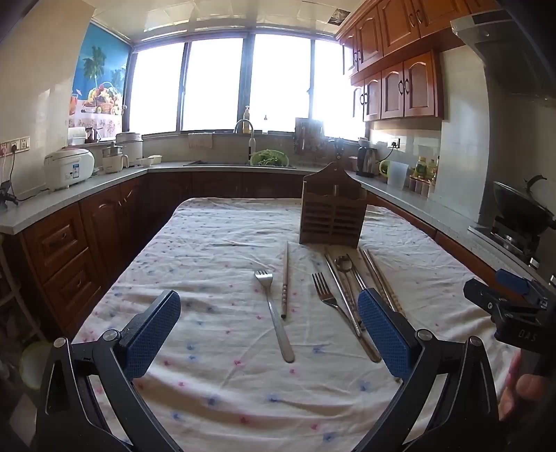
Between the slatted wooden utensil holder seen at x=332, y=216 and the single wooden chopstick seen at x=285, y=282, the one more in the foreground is the single wooden chopstick.
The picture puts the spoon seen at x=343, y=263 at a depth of 38.0 centimeters.
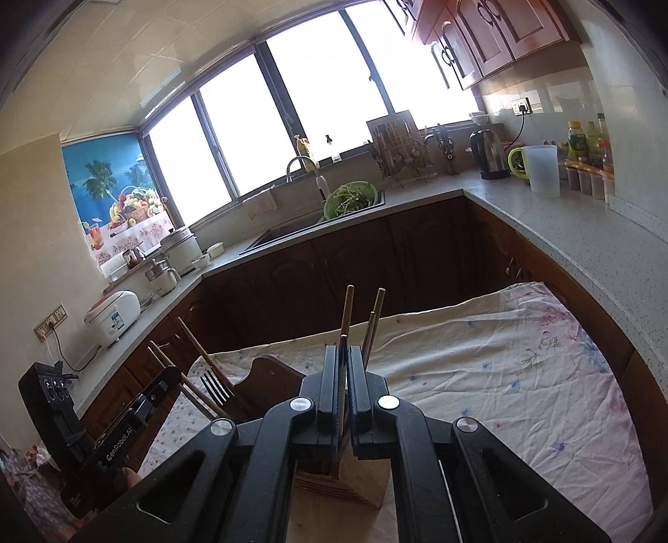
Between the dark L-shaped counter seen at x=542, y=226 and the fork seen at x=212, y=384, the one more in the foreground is the fork.
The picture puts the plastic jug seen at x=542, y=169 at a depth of 53.3 centimeters.
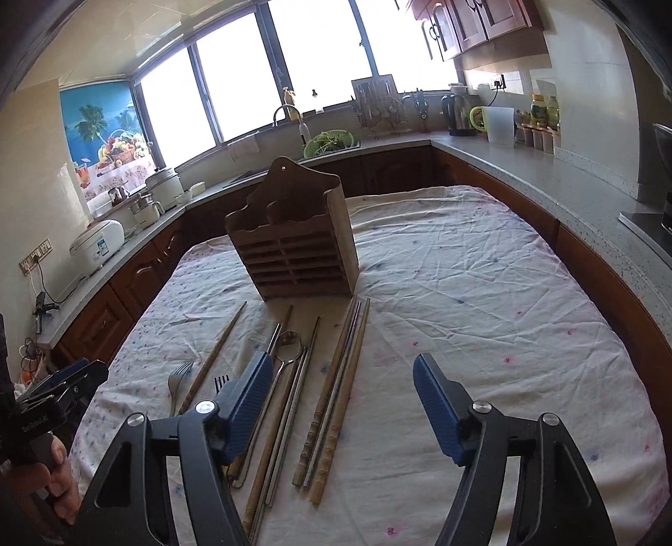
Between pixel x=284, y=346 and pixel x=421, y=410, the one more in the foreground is pixel x=421, y=410.
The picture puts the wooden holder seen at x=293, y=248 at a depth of 30.7 centimeters.
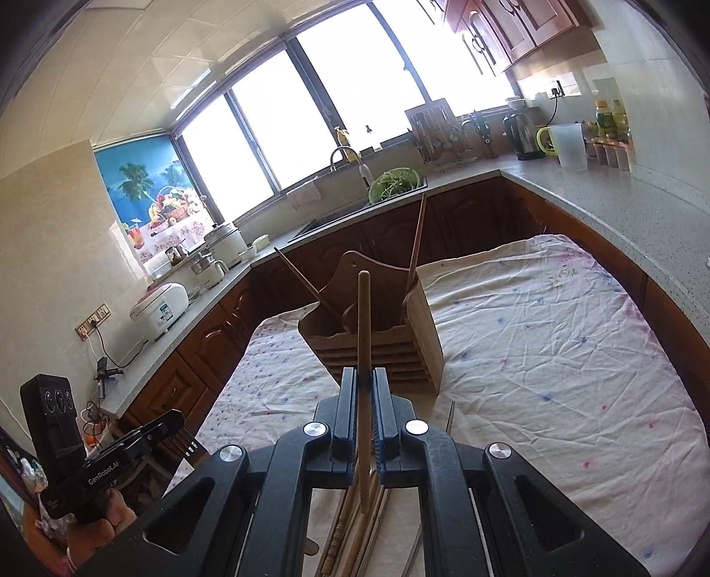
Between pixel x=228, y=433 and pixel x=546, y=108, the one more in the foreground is pixel x=228, y=433.
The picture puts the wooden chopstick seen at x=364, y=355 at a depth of 13.3 centimeters.
